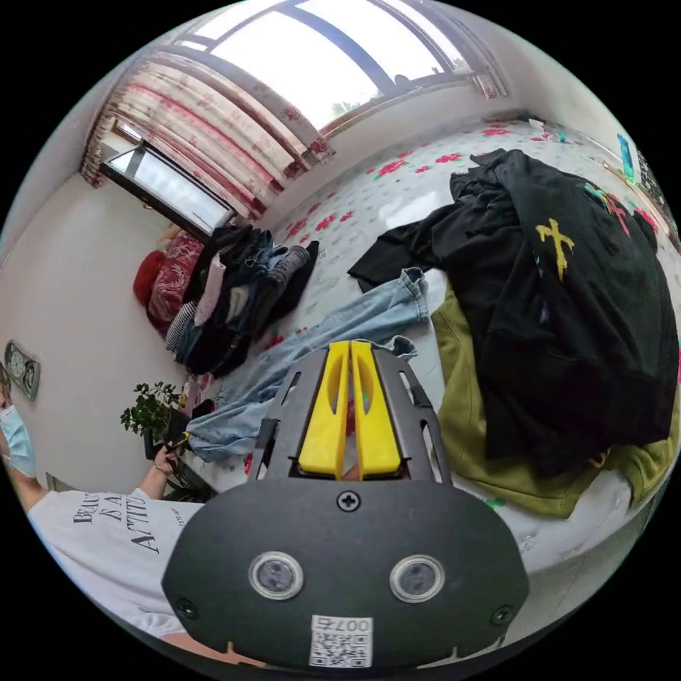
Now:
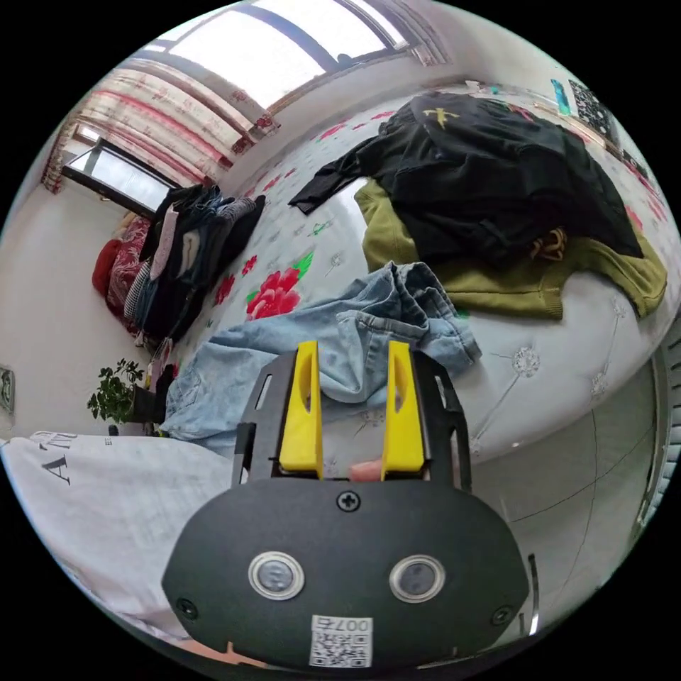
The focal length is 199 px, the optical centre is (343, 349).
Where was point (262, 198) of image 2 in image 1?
[315, 244]
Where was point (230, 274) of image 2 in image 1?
[279, 335]
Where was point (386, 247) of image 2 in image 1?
[458, 432]
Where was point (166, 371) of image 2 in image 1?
[204, 403]
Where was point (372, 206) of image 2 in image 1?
[450, 344]
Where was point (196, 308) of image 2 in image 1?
[241, 355]
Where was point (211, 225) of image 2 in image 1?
[262, 283]
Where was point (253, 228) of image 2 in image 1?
[306, 282]
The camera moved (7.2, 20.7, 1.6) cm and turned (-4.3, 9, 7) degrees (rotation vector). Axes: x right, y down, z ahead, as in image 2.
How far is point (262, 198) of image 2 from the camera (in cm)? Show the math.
In image 1: (315, 244)
Lens distortion: too large to triangulate
Depth ≈ 72.1 cm
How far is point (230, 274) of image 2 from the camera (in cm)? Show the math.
In image 1: (279, 335)
Lens distortion: too large to triangulate
Depth ≈ 64.8 cm
